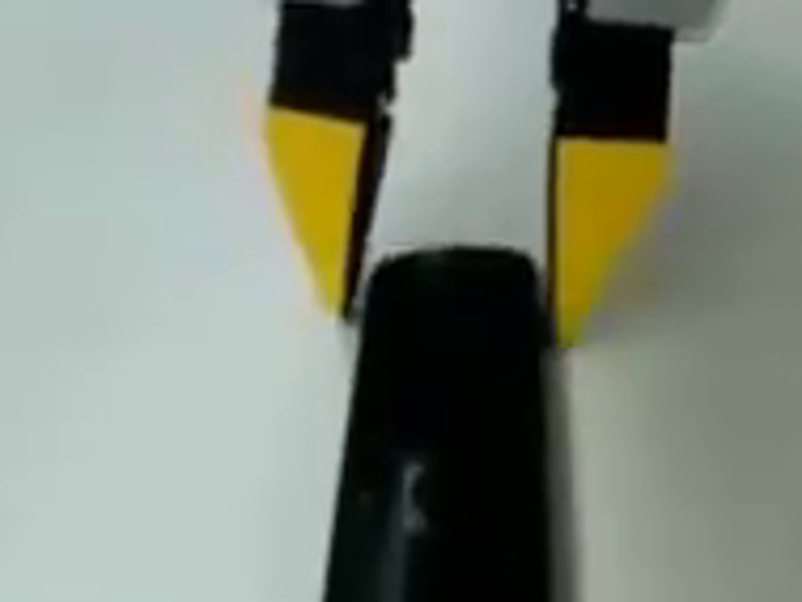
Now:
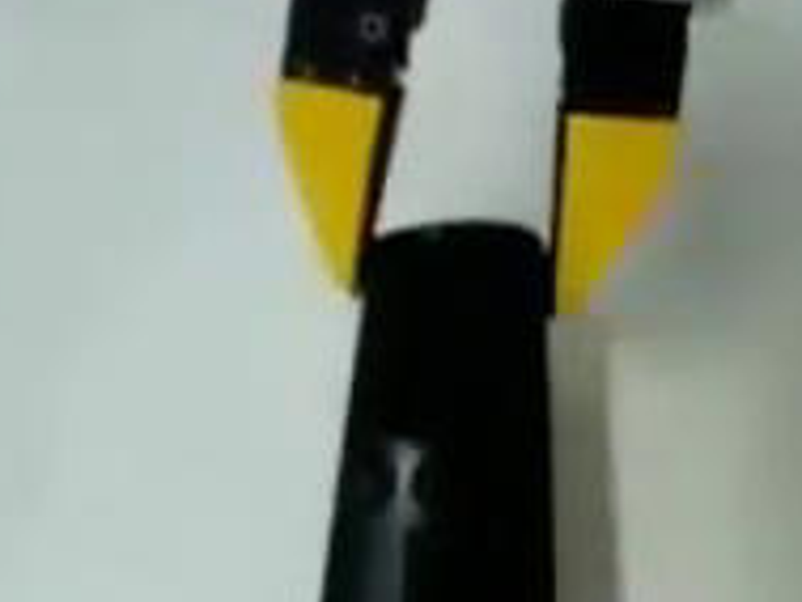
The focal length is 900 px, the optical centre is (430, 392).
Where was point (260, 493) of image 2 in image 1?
out of view
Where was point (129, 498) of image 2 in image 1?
out of view
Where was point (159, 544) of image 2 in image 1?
out of view
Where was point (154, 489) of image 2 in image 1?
out of view
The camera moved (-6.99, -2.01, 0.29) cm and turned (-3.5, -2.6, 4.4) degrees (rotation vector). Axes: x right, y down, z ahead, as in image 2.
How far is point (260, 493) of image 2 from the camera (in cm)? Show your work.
Same point in image 1: out of view, so can't triangulate
Estimated depth ≈ 18.9 cm
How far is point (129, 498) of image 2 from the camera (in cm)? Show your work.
Same point in image 1: out of view, so can't triangulate
Estimated depth ≈ 19.2 cm
